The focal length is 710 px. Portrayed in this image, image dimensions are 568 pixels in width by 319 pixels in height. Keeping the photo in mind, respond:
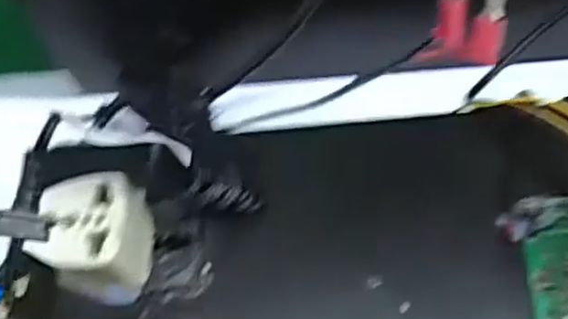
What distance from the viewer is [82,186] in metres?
0.28

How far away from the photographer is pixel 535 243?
0.27m

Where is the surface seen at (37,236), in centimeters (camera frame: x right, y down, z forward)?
(-6.7, 2.1, 20.7)

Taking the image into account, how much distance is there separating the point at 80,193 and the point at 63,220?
0.01 m

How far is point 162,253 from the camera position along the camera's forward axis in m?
0.30

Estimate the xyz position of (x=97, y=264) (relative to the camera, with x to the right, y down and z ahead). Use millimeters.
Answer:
(-66, 38, 267)

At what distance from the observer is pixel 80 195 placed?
0.28 m

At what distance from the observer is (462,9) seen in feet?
0.76

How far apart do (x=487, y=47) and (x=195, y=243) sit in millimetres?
142

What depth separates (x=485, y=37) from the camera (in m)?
0.24

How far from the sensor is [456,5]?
23.3cm

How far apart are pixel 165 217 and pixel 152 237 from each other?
1.0 cm

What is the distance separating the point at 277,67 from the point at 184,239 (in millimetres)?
121

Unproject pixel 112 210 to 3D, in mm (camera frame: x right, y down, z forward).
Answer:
(-63, 19, 275)

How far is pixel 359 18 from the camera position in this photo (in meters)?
0.36

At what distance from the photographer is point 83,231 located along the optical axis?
0.28 m
